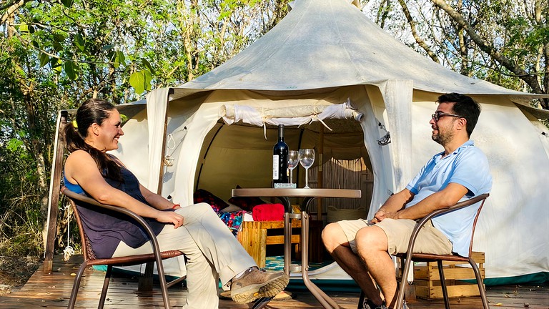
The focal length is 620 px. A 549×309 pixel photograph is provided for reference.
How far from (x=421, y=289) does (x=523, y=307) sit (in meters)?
0.69

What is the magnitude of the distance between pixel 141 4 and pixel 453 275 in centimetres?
606

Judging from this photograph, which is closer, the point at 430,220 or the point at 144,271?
the point at 430,220

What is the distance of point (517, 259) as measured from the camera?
16.8 ft

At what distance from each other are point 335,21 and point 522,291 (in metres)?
3.13

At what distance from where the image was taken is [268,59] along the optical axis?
18.8 ft

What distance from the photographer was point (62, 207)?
27.3 feet

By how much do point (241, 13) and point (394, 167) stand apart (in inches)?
315

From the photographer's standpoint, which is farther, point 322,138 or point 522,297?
point 322,138

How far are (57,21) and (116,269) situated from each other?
3.24 meters

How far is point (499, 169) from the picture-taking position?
17.1 feet

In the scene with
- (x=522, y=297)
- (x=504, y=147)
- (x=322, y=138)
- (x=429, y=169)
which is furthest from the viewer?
(x=322, y=138)

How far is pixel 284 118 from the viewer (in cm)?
516

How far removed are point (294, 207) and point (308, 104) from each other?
1.49 meters

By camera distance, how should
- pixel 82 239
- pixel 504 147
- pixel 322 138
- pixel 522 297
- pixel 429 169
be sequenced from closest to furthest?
pixel 82 239
pixel 429 169
pixel 522 297
pixel 504 147
pixel 322 138

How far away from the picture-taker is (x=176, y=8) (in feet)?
33.6

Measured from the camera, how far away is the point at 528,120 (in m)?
5.63

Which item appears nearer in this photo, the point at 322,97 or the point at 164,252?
the point at 164,252

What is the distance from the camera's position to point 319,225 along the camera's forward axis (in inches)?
258

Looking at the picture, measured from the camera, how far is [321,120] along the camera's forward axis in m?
5.18

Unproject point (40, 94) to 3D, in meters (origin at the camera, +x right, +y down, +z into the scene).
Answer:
(-3.23, -0.82, 8.62)

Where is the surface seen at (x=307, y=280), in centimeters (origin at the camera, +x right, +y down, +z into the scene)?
(16, 62, 307)

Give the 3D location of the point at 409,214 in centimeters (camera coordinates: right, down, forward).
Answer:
(60, 26, 276)
